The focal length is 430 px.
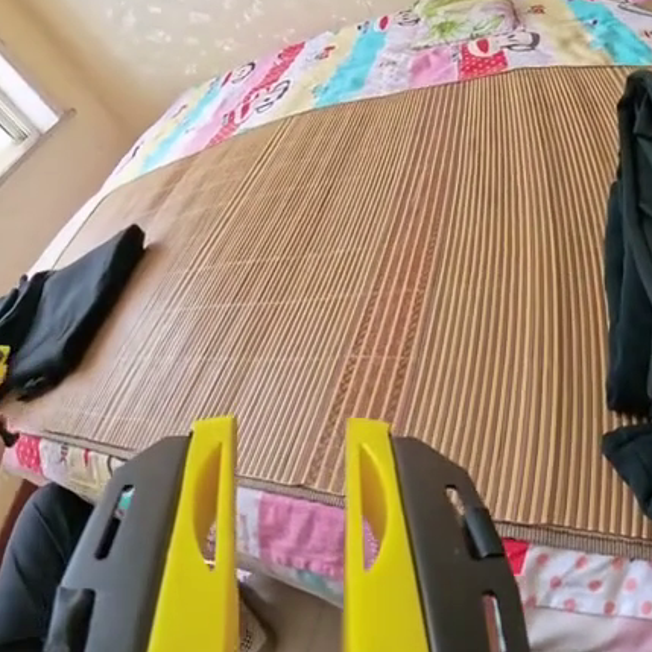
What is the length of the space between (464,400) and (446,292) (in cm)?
14.6

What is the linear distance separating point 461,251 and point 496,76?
59.1 cm

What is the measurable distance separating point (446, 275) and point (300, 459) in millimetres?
276

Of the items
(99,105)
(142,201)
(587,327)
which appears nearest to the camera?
(587,327)

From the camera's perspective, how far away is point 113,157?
2.106 meters

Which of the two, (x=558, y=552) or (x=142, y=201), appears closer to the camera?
(x=558, y=552)

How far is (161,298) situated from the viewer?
750mm

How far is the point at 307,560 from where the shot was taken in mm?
372

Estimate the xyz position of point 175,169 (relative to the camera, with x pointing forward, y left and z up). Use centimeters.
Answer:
(122.2, 43.4, 48.6)

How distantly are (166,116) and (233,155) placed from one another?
1.062 meters

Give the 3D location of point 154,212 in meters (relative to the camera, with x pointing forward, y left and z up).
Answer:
(1.059, 0.434, 0.312)

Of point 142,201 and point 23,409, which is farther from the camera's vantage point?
point 142,201

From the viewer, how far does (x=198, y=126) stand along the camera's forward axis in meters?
1.433

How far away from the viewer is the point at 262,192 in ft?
2.795

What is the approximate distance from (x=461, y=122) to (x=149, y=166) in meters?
1.070

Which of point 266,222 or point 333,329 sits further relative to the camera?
point 266,222

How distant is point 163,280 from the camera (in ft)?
2.593

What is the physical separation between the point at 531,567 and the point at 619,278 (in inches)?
11.37

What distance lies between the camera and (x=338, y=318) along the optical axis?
534 millimetres

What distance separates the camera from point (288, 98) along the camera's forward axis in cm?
121.7

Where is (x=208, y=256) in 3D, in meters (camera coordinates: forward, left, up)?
(0.773, 0.210, 0.133)

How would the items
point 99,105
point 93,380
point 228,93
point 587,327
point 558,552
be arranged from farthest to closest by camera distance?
point 99,105 > point 228,93 > point 93,380 > point 587,327 > point 558,552

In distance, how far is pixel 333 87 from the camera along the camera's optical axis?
1.134 metres
